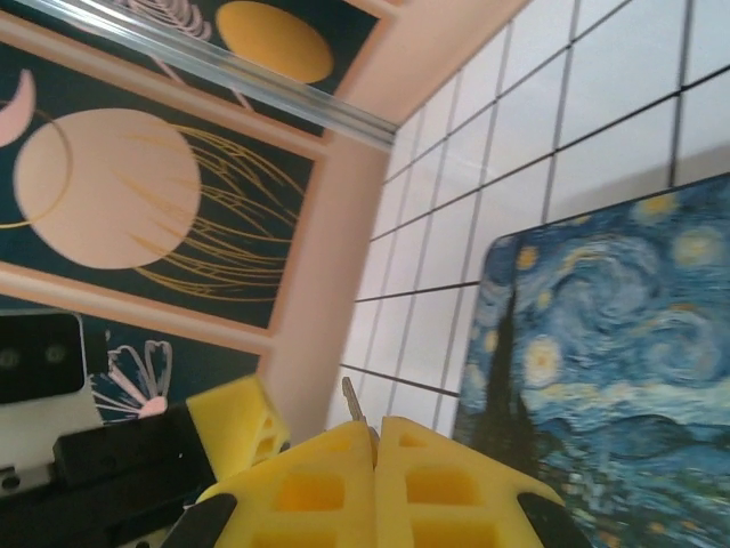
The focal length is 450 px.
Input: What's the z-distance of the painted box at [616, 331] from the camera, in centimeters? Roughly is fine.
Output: approximately 17 cm
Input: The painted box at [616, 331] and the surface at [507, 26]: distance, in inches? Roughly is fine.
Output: approximately 17 in
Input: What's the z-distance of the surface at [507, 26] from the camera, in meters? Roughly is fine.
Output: approximately 0.49 m
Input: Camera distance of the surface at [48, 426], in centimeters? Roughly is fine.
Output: approximately 20 cm
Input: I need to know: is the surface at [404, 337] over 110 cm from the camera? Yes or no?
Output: no
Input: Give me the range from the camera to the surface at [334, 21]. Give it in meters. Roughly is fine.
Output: approximately 0.61 m
